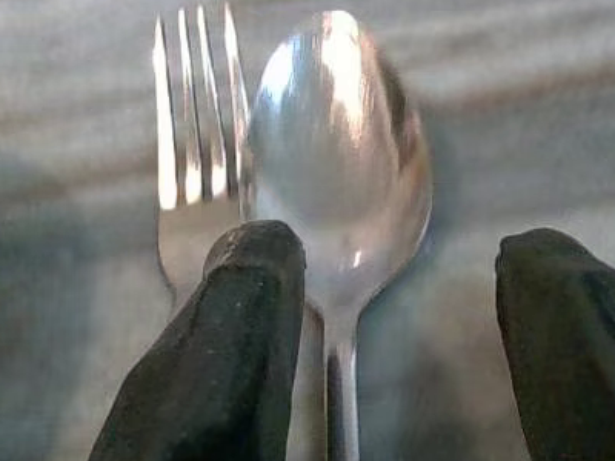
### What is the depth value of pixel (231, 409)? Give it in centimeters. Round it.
6

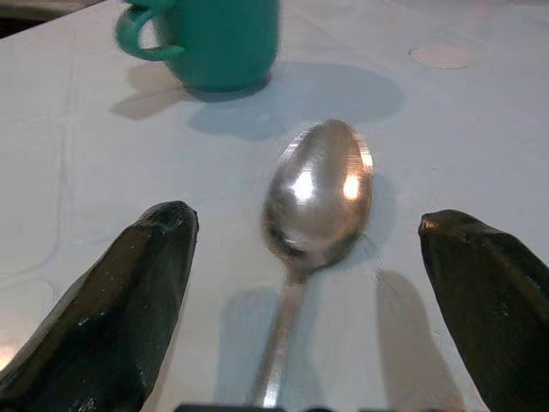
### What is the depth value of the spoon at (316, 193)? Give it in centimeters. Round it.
13

